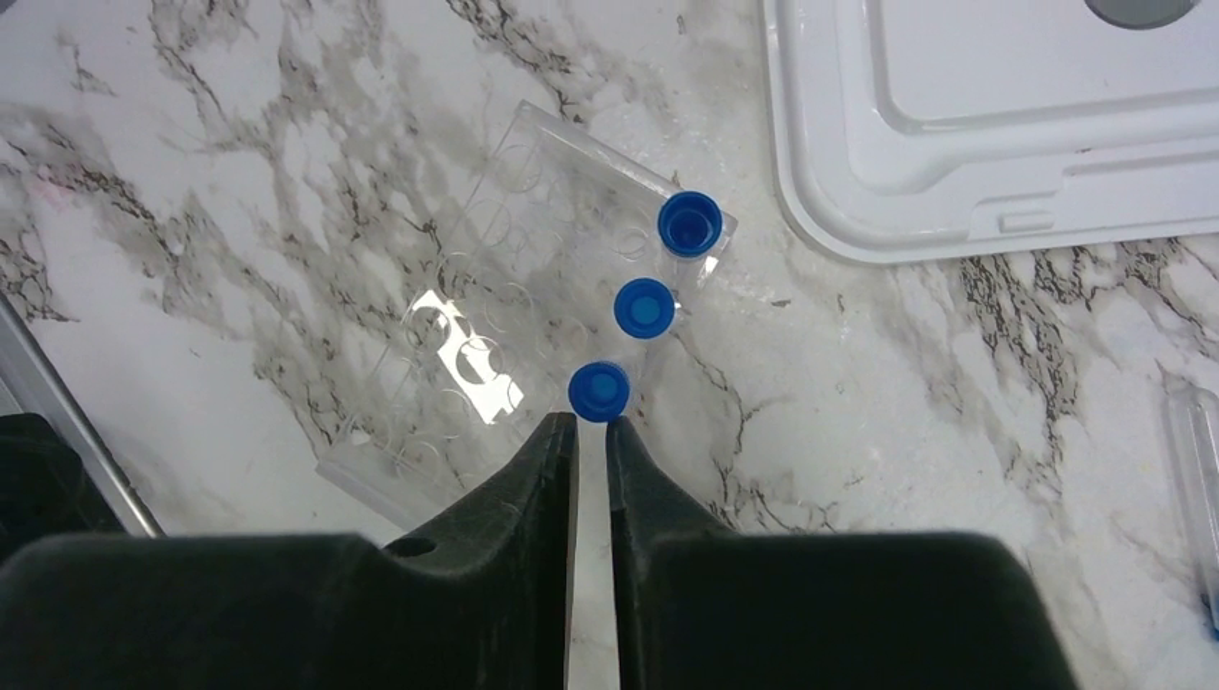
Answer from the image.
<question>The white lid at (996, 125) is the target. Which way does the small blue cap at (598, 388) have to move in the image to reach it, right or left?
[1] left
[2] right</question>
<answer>2</answer>
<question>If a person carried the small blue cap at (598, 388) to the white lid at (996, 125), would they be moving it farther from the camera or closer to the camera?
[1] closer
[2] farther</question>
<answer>2</answer>
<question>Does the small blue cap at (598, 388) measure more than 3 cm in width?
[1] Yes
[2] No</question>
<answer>2</answer>
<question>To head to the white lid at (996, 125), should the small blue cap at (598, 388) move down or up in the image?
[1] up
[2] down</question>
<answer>1</answer>
